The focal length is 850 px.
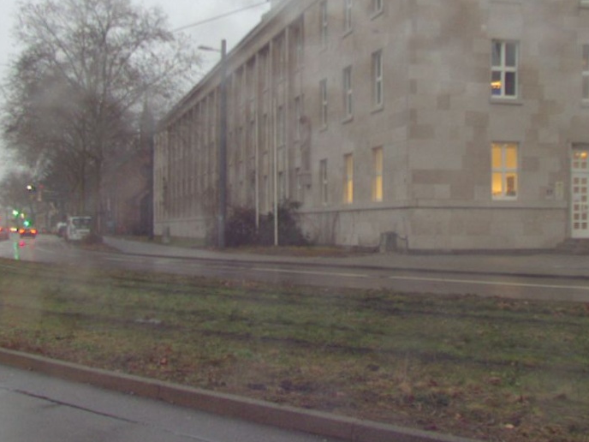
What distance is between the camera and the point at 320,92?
38.9m

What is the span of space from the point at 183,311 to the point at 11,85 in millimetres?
49222

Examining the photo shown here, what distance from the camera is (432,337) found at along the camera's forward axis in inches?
390

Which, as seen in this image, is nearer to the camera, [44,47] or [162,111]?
[162,111]

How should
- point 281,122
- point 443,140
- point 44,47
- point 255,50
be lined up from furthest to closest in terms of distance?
point 44,47 → point 255,50 → point 281,122 → point 443,140

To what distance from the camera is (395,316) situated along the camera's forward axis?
42.7ft

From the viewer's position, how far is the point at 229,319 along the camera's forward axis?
12.0m

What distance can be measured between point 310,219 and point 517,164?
11958 mm

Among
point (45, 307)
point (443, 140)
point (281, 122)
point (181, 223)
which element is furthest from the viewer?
point (181, 223)

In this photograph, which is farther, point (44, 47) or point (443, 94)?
point (44, 47)

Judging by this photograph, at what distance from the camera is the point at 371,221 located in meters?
32.6

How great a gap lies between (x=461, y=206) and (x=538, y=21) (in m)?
7.17

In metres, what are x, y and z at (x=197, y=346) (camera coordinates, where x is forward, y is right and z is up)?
(9.51, -1.08, -1.36)

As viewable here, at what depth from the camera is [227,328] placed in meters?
11.2

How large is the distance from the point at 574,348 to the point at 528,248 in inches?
845

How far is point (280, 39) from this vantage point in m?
46.0

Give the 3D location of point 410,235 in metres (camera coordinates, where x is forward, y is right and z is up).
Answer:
(29.19, 3.93, -0.50)

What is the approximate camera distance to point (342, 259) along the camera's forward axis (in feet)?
95.9

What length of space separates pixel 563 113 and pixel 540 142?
138 cm

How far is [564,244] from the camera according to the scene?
3070 centimetres

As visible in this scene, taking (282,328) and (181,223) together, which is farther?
(181,223)

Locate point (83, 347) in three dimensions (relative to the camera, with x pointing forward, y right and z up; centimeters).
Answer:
(914, -227, -132)

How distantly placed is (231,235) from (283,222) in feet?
8.69
